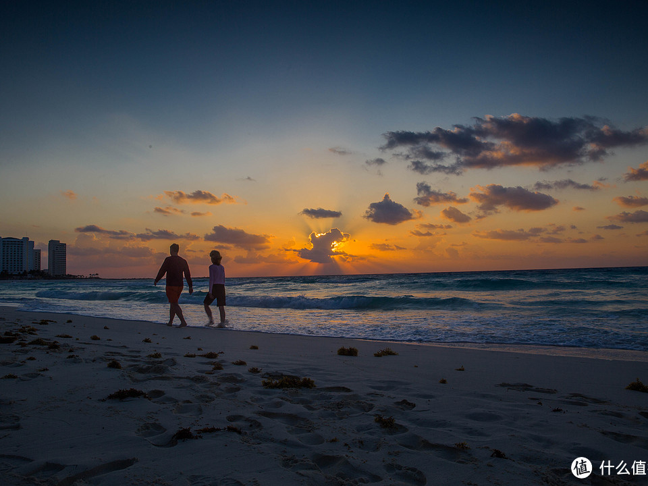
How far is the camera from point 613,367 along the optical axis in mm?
6316

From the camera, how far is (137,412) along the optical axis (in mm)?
3393

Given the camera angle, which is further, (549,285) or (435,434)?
(549,285)

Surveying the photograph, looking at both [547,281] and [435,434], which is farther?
[547,281]

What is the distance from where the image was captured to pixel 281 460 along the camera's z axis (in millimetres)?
2608

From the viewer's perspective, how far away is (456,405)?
3961 millimetres

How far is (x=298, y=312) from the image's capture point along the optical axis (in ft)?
60.2

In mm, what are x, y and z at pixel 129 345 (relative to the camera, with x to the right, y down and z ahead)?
(-3894, 2066, 7266)

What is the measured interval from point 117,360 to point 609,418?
6.31m

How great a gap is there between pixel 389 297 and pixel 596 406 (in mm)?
18777

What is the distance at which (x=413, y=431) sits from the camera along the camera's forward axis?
10.5 ft

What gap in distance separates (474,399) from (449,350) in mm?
3886

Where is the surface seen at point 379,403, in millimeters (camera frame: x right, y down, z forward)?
(601, 1743, 3943)

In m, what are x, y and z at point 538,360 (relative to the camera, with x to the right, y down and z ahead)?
(4.00, 2.21, 6.82)

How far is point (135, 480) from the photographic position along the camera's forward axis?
2.27 meters

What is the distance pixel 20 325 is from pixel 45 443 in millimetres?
9256

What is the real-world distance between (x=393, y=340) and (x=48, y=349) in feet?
24.6

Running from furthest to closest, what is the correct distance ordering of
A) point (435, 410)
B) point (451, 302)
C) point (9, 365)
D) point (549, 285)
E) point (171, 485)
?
1. point (549, 285)
2. point (451, 302)
3. point (9, 365)
4. point (435, 410)
5. point (171, 485)

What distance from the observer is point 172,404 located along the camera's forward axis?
3.67 m

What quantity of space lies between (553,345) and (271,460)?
873cm

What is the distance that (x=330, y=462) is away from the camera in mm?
2610

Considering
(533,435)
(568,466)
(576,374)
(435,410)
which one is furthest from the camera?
(576,374)

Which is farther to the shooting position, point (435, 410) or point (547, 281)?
point (547, 281)
